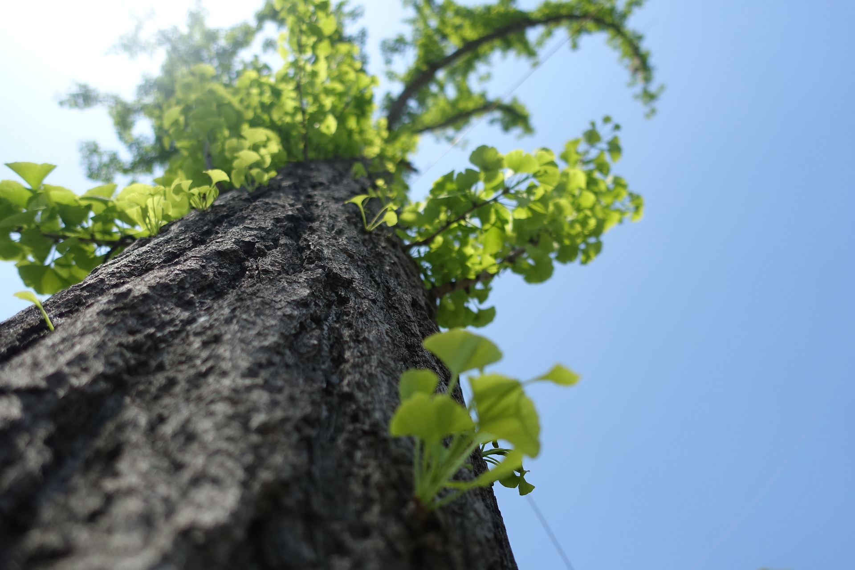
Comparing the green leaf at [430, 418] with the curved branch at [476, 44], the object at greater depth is the curved branch.
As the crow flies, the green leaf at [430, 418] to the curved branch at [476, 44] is sixty inches.
